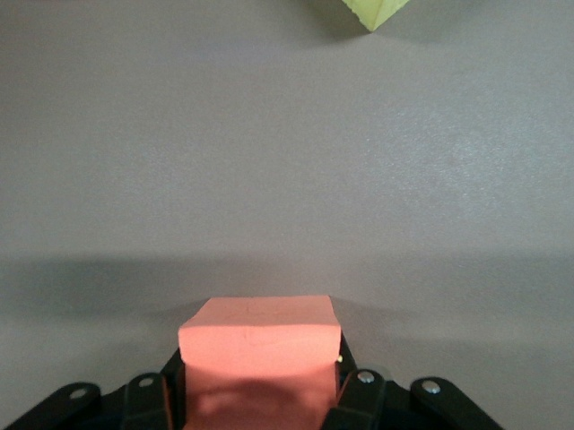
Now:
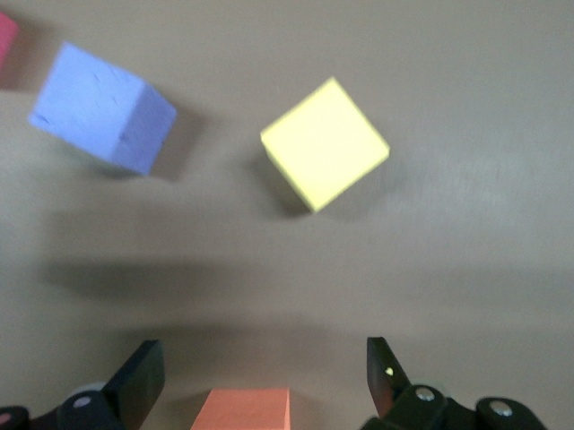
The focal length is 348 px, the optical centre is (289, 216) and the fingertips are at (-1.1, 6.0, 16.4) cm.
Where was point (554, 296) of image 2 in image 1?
out of view
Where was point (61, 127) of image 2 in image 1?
out of view
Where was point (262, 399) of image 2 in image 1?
[290, 303]
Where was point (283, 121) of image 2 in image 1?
out of view
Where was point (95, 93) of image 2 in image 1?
out of view
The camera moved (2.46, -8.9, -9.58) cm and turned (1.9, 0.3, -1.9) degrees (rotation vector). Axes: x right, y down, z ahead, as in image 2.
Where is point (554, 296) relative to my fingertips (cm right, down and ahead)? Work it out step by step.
In image 1: out of view, so can't triangulate
Estimated depth ≈ 27.0 cm
Right of the camera ≈ 20.9 cm
Down from the camera ≈ 6.3 cm
Offset = (right, down, depth) − fingertips = (20.9, 6.3, 27.0) − (-1.1, 6.0, 16.4) = (22.0, 0.3, 10.6) cm
Between the fingers? no
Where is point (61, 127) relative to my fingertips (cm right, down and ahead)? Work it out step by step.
In image 1: out of view, so can't triangulate
Estimated depth ≈ 22.6 cm
Right of the camera ≈ -15.0 cm
Down from the camera ≈ -5.8 cm
Offset = (right, down, depth) − fingertips = (-15.0, -5.8, 22.6) − (-1.1, 6.0, 16.4) = (-13.9, -11.8, 6.2) cm
Between the fingers? no
